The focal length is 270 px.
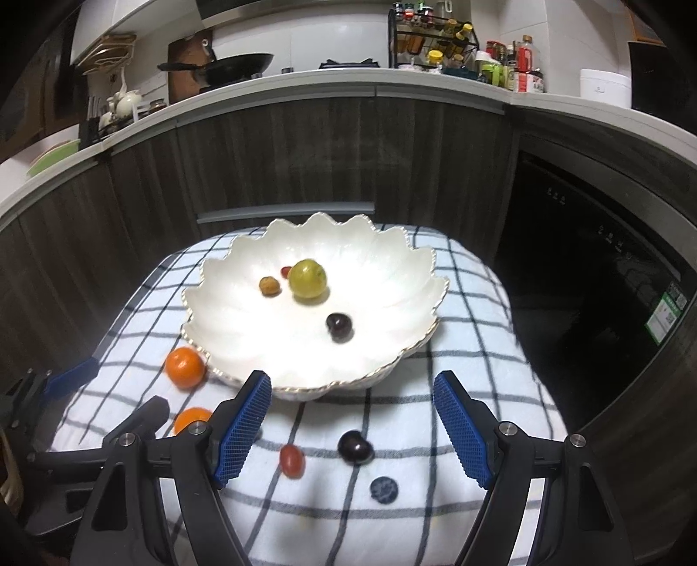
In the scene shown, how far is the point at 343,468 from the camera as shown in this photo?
183 millimetres

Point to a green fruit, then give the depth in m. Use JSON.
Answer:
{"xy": [308, 279], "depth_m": 0.307}

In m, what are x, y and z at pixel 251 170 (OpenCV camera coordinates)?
(-0.288, -0.369, 0.667)

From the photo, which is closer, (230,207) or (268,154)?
(268,154)

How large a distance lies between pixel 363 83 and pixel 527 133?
43.8 centimetres

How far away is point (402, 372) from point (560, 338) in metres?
0.460

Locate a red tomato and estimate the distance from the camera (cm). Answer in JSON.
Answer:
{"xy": [292, 459], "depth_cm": 17.6}

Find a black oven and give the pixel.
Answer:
(588, 283)

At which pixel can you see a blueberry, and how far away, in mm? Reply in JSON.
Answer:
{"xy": [384, 489], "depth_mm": 158}

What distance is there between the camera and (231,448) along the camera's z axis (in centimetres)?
7.1

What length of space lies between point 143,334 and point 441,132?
77.5 cm

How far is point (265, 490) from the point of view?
6.48 inches

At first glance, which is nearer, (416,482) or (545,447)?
(545,447)

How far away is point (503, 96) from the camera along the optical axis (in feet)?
1.521

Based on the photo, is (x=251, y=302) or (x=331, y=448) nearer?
(x=331, y=448)

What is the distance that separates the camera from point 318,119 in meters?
0.575

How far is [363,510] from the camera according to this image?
15.4 cm

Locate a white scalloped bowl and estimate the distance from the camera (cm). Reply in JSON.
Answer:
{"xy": [392, 270], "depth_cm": 33.9}

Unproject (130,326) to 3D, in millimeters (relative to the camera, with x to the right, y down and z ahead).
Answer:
(-327, 40, 296)

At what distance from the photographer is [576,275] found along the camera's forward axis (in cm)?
40.2

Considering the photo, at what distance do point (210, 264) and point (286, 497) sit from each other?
0.275m

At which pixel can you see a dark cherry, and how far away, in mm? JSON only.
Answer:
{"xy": [340, 327], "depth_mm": 271}

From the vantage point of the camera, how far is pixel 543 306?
0.530 meters
